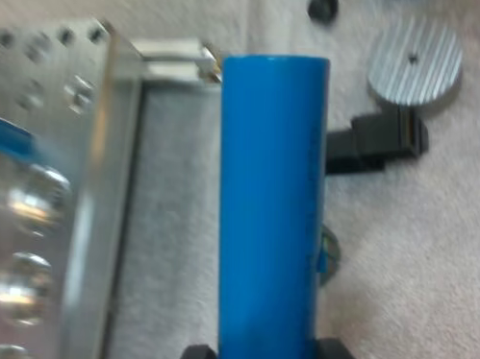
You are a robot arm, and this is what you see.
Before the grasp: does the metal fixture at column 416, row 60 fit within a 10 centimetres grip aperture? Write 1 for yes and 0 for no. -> 1
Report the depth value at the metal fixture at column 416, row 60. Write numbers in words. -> Thirty-one centimetres
